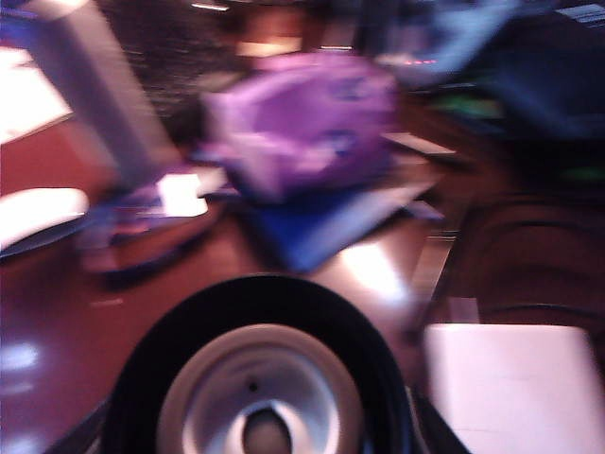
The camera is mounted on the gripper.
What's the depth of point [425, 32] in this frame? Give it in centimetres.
46.6 centimetres
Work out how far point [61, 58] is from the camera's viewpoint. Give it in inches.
13.3 inches
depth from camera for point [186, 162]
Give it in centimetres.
45.4 centimetres
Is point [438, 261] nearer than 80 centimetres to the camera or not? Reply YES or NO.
YES
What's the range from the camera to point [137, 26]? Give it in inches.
24.3 inches
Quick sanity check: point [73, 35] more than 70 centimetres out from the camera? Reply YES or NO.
NO
